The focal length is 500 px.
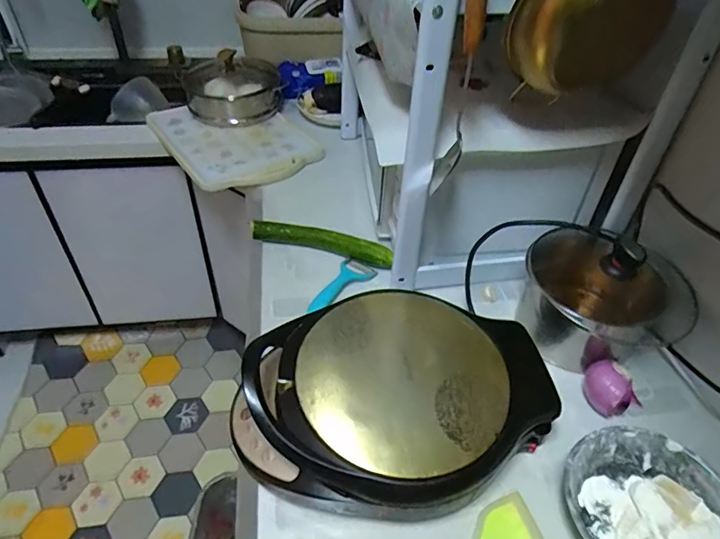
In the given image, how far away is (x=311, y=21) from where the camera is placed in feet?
4.423

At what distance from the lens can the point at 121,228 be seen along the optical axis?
1734 mm

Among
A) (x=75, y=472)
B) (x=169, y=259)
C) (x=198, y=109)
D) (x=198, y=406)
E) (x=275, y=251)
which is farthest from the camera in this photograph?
(x=169, y=259)

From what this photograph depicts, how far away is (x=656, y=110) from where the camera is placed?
66.9cm

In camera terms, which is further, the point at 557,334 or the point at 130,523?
the point at 130,523

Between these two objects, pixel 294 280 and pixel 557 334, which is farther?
pixel 294 280

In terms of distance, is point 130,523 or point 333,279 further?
point 130,523

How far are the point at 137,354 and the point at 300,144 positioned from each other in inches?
36.87

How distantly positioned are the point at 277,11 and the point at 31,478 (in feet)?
4.638

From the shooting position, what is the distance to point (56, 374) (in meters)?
1.538

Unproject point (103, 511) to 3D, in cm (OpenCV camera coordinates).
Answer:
(-65.2, 61.5, 128.2)

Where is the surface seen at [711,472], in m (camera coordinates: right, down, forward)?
(0.392, 0.227, 0.563)

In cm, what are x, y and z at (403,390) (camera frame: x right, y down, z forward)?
(4.9, 13.6, 56.6)

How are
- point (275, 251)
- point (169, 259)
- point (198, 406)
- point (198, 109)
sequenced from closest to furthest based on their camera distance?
point (275, 251) < point (198, 109) < point (198, 406) < point (169, 259)

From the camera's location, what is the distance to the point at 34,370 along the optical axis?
153.6 cm

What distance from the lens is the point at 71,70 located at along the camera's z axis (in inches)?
55.83

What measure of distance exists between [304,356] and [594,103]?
51.0cm

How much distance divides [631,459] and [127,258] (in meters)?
1.754

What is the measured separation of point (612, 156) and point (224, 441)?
1192 millimetres

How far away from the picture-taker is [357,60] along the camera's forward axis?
932 mm

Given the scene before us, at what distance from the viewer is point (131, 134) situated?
114.6cm

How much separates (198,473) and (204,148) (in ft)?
2.811

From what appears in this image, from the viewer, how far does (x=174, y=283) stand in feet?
6.633
